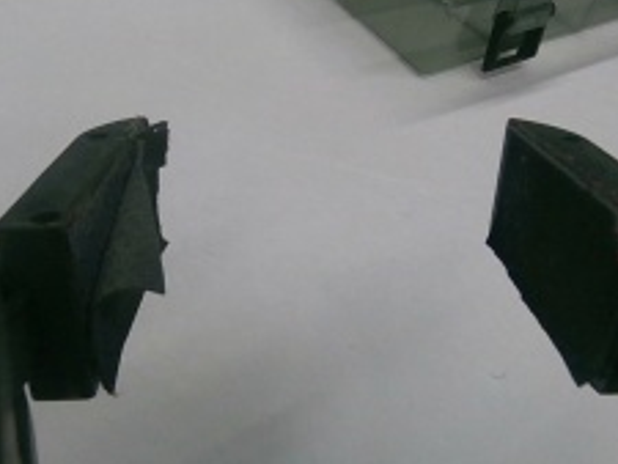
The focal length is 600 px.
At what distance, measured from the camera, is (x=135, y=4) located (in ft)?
0.77

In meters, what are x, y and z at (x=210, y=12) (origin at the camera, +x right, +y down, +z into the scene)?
(-0.040, -0.090, 0.237)

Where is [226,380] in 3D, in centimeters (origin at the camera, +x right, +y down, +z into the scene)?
(-1.9, 3.4, 13.9)

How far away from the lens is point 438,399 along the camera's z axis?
0.14 metres

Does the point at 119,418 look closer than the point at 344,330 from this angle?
Yes

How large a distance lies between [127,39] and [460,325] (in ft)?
0.51

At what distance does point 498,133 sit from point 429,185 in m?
0.04

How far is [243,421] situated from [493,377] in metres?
0.06

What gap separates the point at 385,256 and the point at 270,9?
0.13m

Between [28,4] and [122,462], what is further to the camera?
[28,4]

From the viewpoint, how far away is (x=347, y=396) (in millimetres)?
141

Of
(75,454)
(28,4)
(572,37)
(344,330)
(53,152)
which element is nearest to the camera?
(75,454)

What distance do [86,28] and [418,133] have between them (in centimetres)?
13.0

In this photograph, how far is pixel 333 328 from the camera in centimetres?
15.2

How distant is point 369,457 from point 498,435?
0.03m

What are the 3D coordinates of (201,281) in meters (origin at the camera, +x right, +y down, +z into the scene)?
(-0.028, 0.013, 0.155)

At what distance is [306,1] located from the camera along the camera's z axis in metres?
0.25

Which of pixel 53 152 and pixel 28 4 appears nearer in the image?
pixel 53 152

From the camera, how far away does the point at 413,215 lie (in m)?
0.18

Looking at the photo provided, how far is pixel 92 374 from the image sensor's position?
0.08 meters

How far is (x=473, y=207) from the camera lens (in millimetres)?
187

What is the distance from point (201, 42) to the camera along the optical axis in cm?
22.2

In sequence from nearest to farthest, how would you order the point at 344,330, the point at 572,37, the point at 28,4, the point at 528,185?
the point at 528,185, the point at 344,330, the point at 28,4, the point at 572,37
